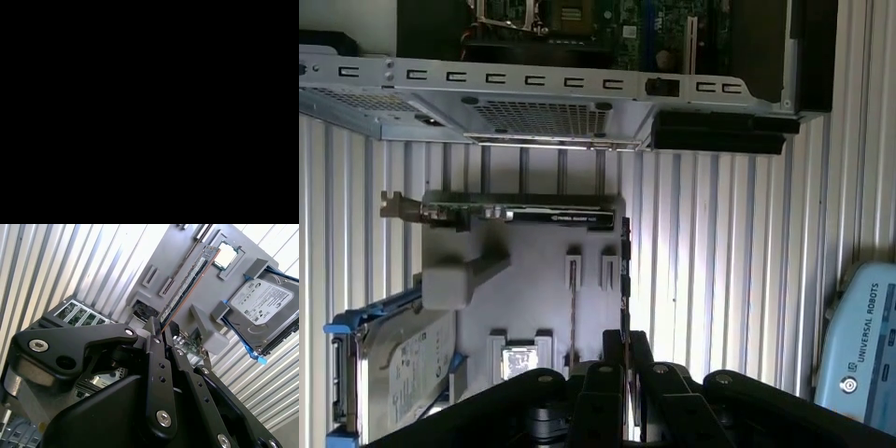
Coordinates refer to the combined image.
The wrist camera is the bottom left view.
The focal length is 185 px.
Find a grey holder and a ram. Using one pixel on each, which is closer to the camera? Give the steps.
Grey holder: pixel (186, 242), depth ≈ 31.4 cm
Ram: pixel (189, 279), depth ≈ 13.4 cm
Compare the depths: 13.4 < 31.4
Closer to the camera: ram
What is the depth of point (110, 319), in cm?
38.7
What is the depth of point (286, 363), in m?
0.443
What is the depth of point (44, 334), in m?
0.073
